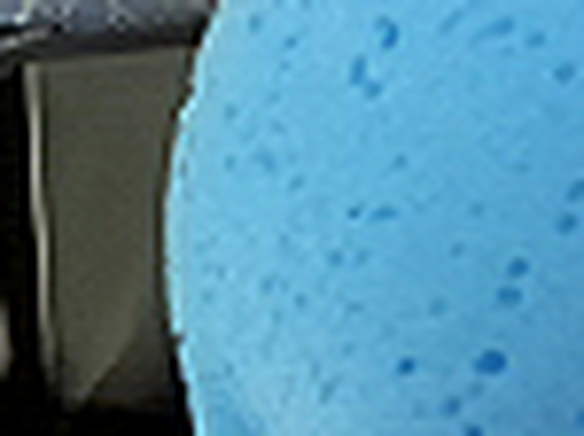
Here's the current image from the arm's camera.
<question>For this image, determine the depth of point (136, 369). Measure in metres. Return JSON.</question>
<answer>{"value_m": 0.469}</answer>
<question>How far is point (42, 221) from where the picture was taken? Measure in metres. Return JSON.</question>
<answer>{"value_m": 0.476}</answer>
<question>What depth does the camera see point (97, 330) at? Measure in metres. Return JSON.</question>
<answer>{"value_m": 0.478}</answer>
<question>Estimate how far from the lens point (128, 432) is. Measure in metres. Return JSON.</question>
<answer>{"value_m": 0.464}</answer>
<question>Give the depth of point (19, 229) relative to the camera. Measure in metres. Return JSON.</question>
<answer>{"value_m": 0.465}</answer>
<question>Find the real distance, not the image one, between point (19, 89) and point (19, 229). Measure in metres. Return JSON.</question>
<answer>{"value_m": 0.094}</answer>
